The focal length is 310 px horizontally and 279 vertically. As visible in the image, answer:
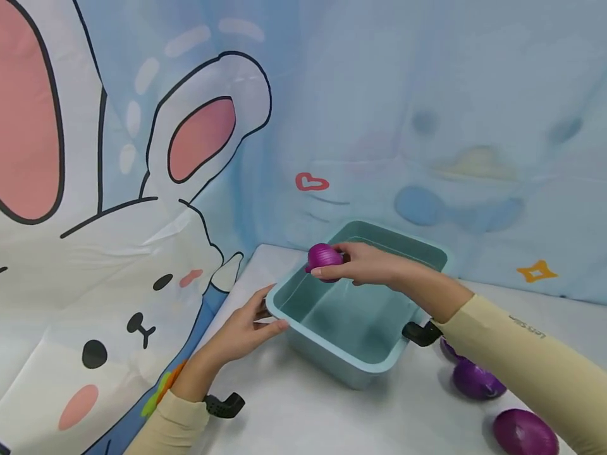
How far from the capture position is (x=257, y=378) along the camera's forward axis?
581mm

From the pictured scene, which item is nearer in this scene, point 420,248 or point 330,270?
point 330,270

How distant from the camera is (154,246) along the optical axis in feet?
1.45

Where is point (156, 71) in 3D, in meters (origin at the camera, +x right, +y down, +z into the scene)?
(-0.202, -0.239, 0.409)

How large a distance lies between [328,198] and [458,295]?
357mm

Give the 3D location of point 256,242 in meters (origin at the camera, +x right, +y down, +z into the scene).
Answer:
(-0.133, 0.048, 0.858)

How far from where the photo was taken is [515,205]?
22.98 inches

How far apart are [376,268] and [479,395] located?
325 millimetres

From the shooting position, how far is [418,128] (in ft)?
1.72

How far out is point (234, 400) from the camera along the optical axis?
1.559 ft

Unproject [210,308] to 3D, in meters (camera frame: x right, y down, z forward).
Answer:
(-0.212, 0.205, 0.689)

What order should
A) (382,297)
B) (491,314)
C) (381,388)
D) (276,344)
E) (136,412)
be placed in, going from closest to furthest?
(491,314), (136,412), (381,388), (276,344), (382,297)

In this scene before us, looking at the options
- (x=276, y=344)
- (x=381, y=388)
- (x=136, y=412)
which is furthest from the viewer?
(x=276, y=344)

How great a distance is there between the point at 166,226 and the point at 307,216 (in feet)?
1.20

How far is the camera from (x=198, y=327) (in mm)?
637

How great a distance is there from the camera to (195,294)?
24.61 inches

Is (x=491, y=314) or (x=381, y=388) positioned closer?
(x=491, y=314)

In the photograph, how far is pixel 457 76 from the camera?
448mm

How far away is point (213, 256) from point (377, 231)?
35.6cm

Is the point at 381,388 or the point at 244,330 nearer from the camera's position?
the point at 244,330

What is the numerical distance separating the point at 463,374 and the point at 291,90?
1.979 ft

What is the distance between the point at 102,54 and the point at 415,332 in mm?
547

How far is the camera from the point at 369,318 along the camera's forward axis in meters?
0.68
